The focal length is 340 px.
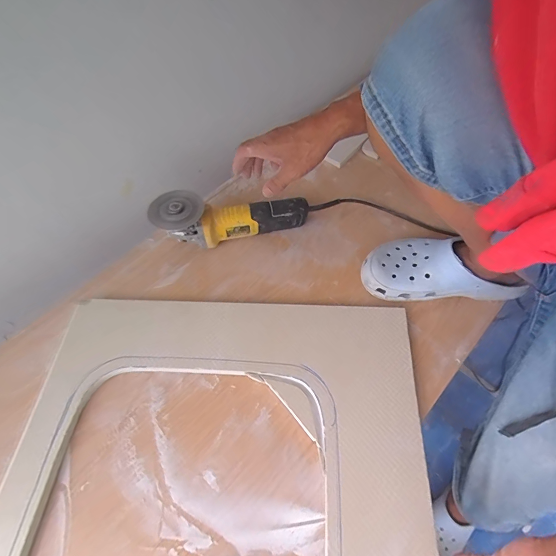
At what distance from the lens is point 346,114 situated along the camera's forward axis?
45.0cm

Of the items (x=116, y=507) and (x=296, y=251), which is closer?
(x=116, y=507)

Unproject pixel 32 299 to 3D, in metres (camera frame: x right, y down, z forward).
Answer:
(-0.555, 0.048, 0.772)

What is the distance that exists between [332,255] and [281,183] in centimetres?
22.6

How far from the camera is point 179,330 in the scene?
580 mm

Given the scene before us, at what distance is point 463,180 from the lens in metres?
0.304

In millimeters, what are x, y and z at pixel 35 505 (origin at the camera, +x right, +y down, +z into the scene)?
(-337, 316, 474)

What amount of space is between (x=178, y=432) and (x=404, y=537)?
333mm

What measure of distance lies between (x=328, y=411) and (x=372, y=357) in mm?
112

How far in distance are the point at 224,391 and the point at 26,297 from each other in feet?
1.752

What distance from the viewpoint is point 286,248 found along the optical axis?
69.2 cm

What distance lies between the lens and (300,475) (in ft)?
1.570

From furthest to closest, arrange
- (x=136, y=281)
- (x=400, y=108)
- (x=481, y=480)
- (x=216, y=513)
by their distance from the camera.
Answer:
(x=136, y=281), (x=481, y=480), (x=216, y=513), (x=400, y=108)

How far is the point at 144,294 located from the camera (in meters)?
0.651

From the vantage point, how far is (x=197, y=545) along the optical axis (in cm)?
44.4

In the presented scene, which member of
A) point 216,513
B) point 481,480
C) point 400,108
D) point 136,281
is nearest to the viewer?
point 400,108

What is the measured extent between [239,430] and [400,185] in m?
0.598

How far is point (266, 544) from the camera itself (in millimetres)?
438

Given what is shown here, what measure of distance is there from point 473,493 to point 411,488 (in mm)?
173

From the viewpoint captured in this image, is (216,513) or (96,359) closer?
(216,513)

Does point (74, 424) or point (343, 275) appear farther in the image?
point (343, 275)

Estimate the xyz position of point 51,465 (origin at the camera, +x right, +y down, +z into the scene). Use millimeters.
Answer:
(-330, 272, 497)

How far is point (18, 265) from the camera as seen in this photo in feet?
2.247
